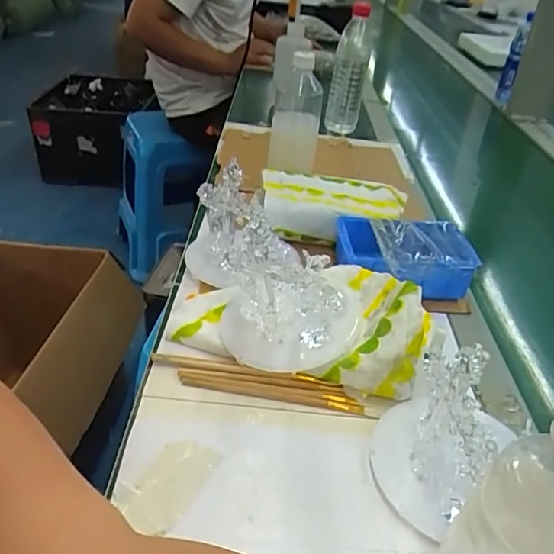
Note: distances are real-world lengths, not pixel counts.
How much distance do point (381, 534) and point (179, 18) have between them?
1.428 meters

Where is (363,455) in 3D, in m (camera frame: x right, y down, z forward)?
(0.067, 0.138, 0.409)

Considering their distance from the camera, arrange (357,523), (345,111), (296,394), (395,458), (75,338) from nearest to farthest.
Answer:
1. (357,523)
2. (395,458)
3. (296,394)
4. (345,111)
5. (75,338)

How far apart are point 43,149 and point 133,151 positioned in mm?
1020

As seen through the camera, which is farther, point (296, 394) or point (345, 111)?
point (345, 111)

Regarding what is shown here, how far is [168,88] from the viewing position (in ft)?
5.426

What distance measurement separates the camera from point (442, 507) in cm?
37.4

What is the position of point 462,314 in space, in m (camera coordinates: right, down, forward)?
(0.202, 0.040, 0.578)

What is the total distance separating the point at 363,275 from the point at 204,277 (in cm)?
18.0

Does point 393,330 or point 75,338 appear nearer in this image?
point 393,330

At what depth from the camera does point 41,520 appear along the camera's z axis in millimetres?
223

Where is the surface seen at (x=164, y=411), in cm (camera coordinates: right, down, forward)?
(-9.2, 11.1, 43.4)

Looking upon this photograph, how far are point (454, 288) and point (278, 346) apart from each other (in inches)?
8.99

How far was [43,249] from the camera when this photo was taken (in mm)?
1252

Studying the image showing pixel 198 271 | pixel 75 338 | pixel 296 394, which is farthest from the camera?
pixel 75 338

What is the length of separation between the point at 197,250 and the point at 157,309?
29.18 inches

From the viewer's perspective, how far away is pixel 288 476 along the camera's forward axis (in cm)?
39.3

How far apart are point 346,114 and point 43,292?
2.643 ft

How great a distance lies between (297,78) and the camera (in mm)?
766

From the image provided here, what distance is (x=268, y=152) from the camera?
961 millimetres

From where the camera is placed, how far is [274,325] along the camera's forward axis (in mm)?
468

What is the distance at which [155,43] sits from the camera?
1.586m
